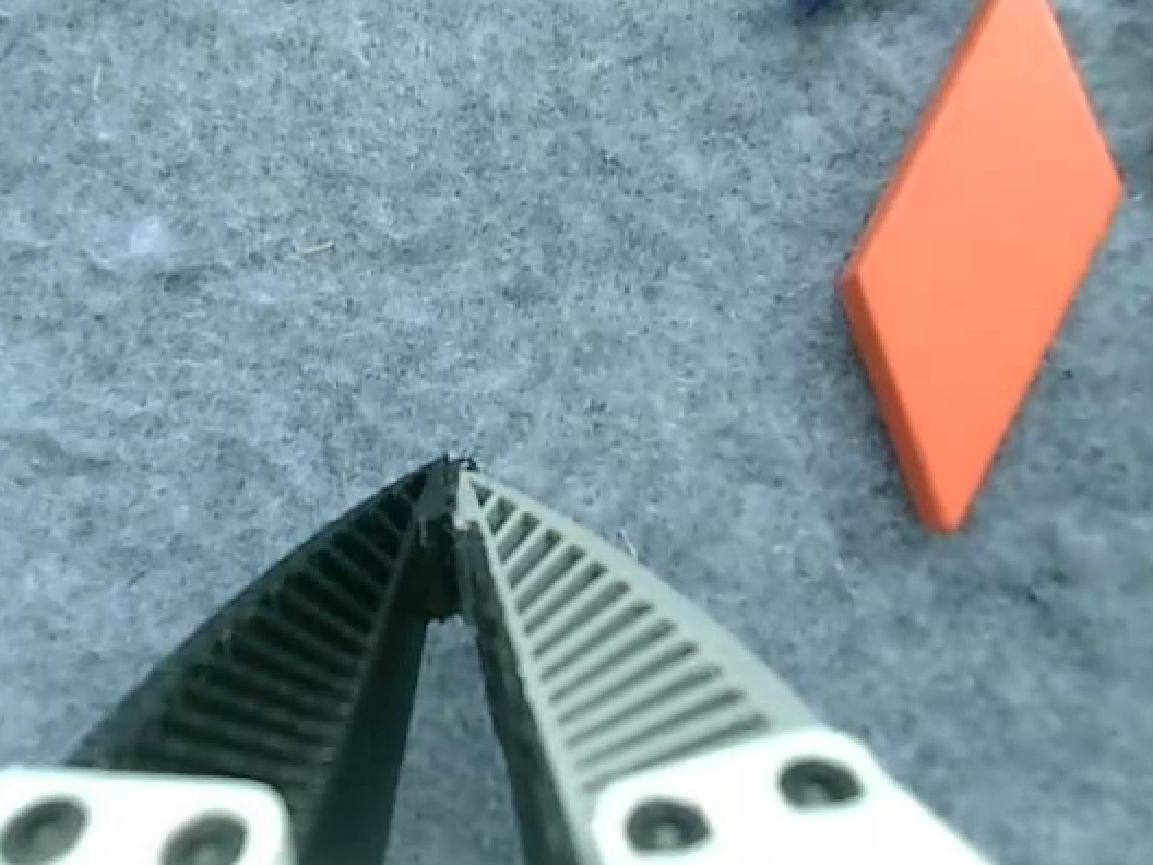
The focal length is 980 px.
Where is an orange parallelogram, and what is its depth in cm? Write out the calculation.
Pixel: (964, 269)
Endpoints: (885, 195), (1075, 288)
Apparent size = √((1075 − 885)² + (288 − 195)²) = 212 px
Real size ≈ 2.6 cm
Distance = focal length × real size / apparent size = 980 × 2.6 / 212 = 12.0 cm
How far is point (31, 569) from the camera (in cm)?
13.6
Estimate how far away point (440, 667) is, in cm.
13.0
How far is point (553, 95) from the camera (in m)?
0.138
